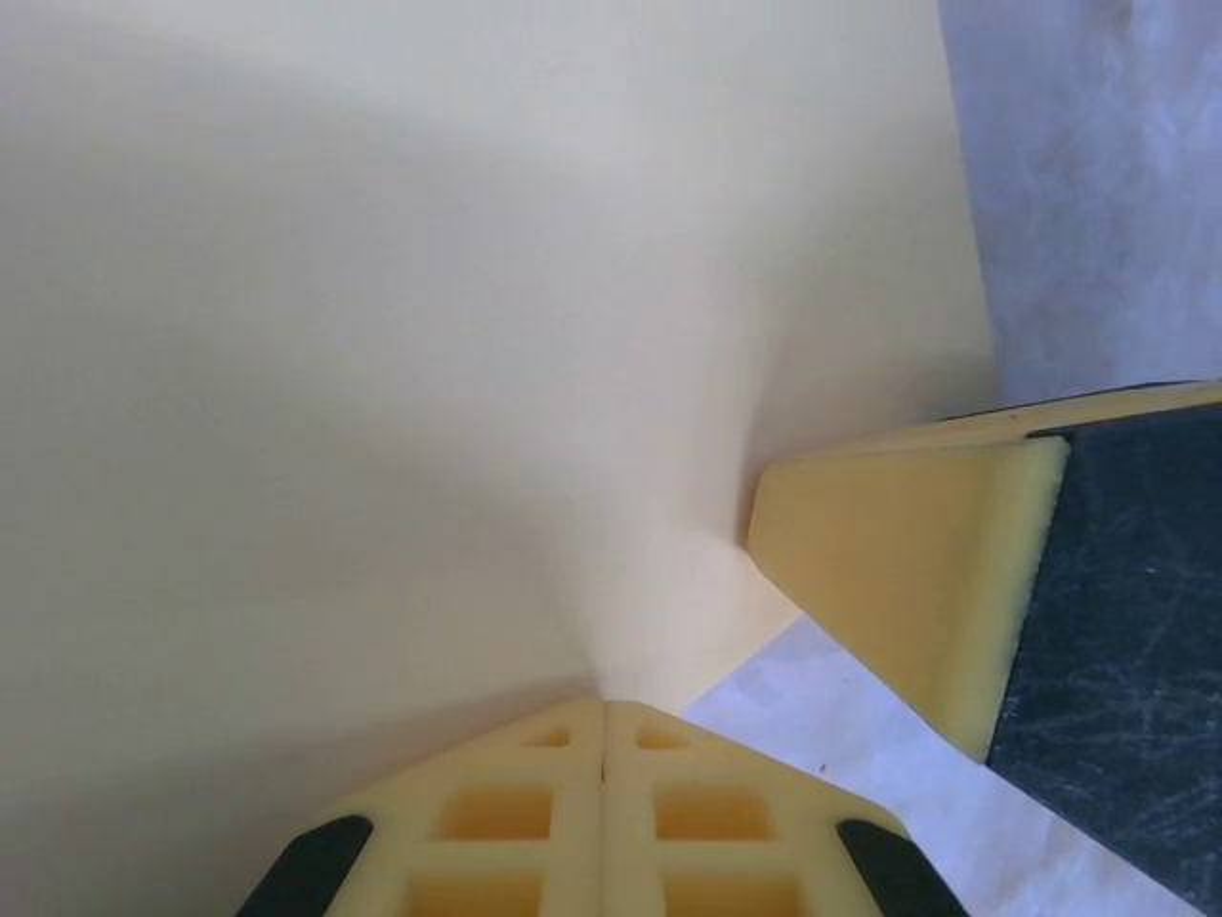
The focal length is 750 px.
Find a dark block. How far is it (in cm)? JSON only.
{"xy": [1110, 725], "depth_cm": 6.9}
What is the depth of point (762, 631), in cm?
11.3
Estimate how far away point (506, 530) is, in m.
0.086
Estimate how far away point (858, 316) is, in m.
0.119
